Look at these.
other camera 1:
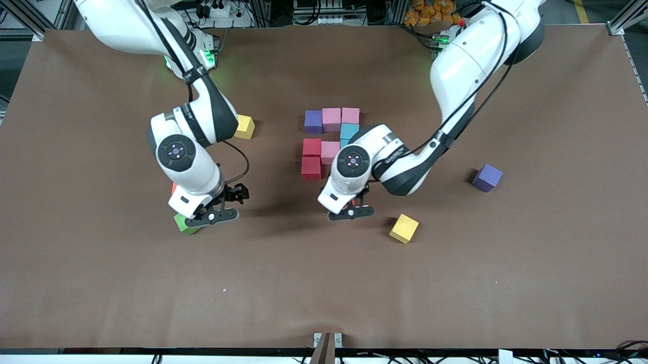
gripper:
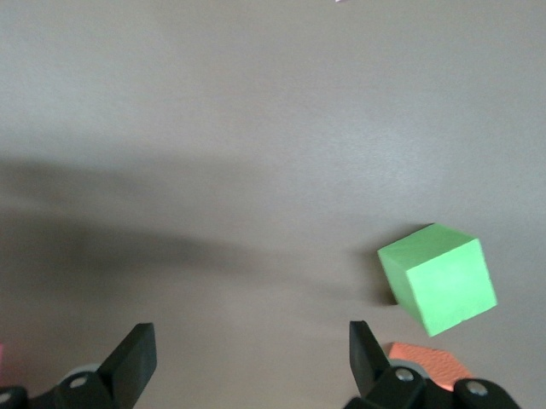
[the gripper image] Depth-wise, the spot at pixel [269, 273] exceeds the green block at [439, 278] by 2.1 inches.
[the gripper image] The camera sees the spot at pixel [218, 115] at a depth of 11.1 inches.
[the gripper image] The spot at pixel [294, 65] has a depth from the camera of 11.0 inches.
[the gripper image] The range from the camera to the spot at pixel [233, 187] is 11.5 inches.
